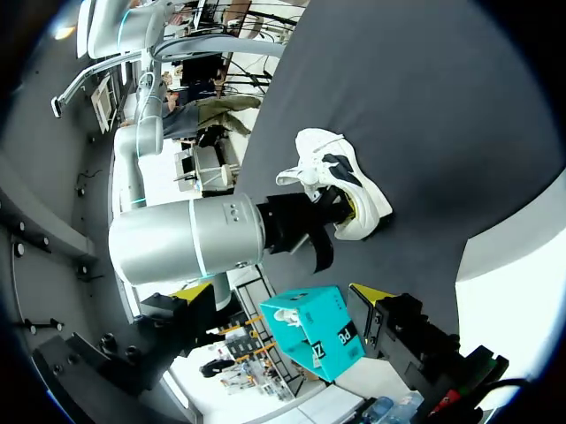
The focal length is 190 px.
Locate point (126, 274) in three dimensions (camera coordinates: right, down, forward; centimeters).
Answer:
(-17.0, 6.4, 14.5)

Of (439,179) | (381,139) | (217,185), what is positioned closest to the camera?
(439,179)

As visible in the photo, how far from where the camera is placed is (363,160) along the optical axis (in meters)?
0.35

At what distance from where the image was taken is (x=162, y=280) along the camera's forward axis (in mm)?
173

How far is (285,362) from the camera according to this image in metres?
2.81

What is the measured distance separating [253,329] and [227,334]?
0.45 meters

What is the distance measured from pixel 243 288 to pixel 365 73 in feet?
11.29

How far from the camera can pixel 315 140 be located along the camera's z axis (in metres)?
0.38

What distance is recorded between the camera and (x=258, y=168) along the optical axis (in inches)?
30.47

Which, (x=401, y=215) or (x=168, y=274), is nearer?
(x=168, y=274)

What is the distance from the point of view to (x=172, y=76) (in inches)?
108.09

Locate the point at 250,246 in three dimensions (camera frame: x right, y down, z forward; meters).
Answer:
(-0.034, 0.034, 0.203)

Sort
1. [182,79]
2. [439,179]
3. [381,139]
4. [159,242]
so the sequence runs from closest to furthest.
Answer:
1. [159,242]
2. [439,179]
3. [381,139]
4. [182,79]

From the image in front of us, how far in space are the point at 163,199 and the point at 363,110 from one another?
3.77 meters

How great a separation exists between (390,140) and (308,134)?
0.615 ft

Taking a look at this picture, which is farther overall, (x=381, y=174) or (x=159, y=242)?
(x=381, y=174)

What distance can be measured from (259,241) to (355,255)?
314mm

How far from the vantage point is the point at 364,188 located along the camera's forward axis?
0.32 m

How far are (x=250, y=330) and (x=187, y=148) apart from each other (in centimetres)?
368.5

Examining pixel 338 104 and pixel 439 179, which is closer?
pixel 439 179

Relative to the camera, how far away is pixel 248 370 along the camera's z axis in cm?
247.3

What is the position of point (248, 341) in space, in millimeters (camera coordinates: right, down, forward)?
(-519, 1944, 2403)

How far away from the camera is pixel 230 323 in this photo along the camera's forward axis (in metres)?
2.27
